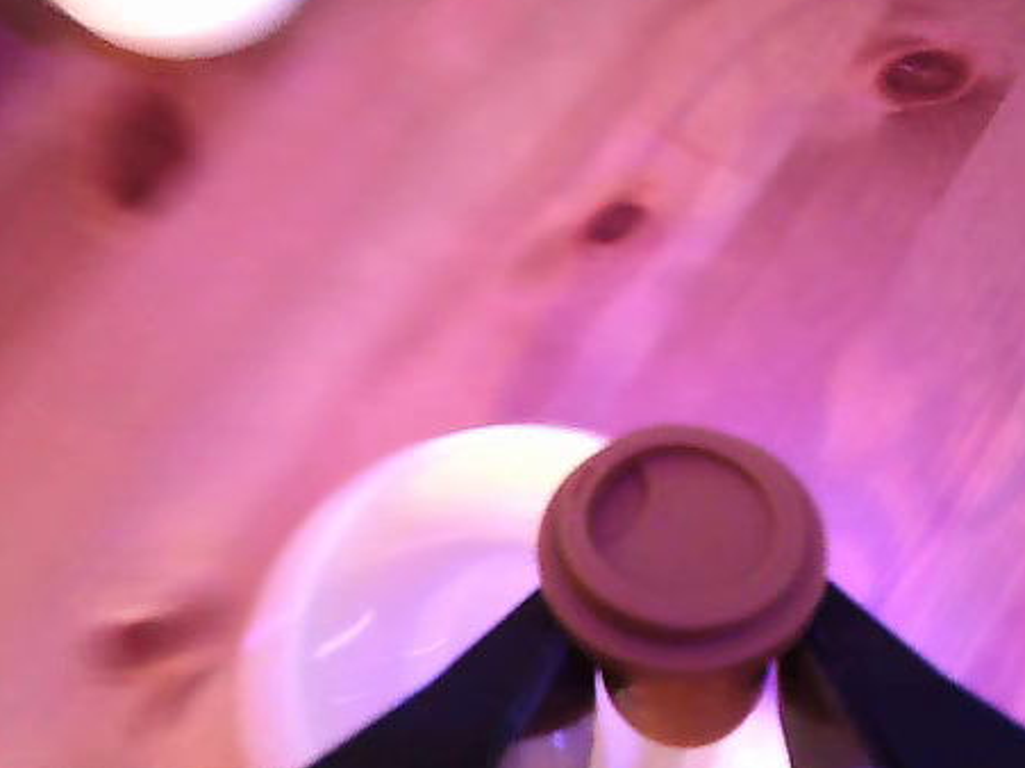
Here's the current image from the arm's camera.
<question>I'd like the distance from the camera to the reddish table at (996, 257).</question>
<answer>Roughly 29.1 cm</answer>
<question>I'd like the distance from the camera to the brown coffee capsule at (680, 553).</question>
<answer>Roughly 9.5 cm</answer>
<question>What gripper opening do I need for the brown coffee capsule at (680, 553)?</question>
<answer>Roughly 2.7 cm</answer>
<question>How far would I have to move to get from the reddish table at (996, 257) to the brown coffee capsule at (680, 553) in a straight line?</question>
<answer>Roughly 22.4 cm</answer>
